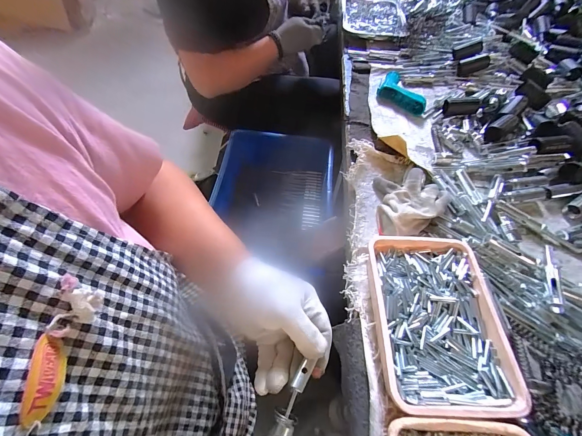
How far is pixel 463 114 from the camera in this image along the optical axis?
59.9 cm

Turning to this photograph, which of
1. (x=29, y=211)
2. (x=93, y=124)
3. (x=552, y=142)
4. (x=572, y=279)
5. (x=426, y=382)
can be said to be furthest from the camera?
(x=552, y=142)

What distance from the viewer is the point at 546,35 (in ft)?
2.576

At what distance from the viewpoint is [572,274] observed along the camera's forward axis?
16.20 inches

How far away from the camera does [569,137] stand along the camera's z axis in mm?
518

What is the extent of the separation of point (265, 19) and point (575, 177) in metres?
0.789

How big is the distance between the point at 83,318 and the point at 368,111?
60.7cm

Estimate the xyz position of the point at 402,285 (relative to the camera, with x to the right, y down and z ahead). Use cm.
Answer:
(14.3, 8.7, 36.2)

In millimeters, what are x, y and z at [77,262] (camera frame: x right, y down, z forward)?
(-132, 28, 175)

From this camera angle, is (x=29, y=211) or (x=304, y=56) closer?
(x=29, y=211)

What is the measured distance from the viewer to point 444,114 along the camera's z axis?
60.7cm

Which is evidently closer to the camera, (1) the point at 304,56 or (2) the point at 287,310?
(2) the point at 287,310

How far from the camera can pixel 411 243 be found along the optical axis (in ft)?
1.269

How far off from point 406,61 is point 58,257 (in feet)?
2.774

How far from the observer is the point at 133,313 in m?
0.204

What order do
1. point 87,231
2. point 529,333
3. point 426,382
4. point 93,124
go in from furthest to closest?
point 529,333, point 426,382, point 93,124, point 87,231

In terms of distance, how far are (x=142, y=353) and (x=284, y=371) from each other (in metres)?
0.121

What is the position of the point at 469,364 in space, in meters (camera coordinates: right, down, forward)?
(0.201, 0.165, 0.318)

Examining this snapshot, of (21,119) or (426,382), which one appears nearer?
(21,119)

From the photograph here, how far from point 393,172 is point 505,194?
0.607ft

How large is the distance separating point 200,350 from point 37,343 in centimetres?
14.5

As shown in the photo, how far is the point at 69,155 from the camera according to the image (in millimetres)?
187

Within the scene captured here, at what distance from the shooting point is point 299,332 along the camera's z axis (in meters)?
0.252
